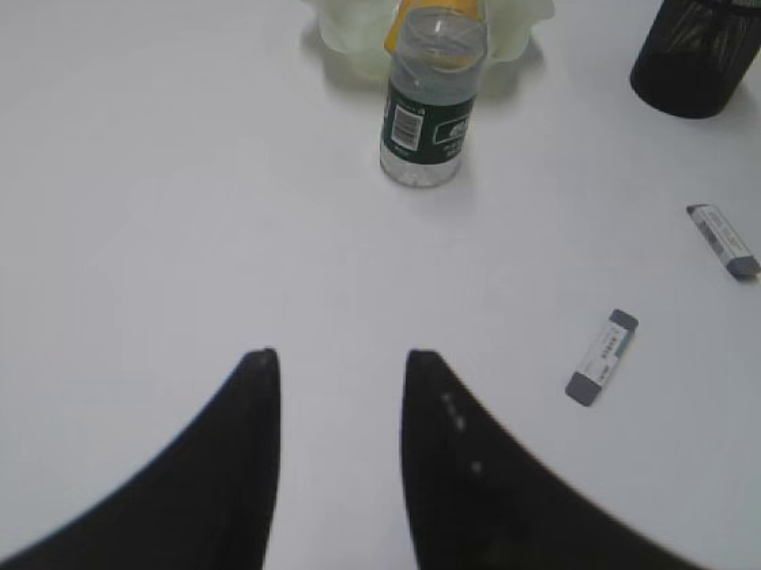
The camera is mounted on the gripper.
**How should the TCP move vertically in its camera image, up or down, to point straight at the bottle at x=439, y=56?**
Up

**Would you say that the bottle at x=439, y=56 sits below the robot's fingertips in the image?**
No

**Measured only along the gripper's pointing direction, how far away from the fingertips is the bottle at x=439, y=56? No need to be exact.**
31 cm

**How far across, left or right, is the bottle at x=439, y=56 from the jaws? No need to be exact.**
6 cm to the right

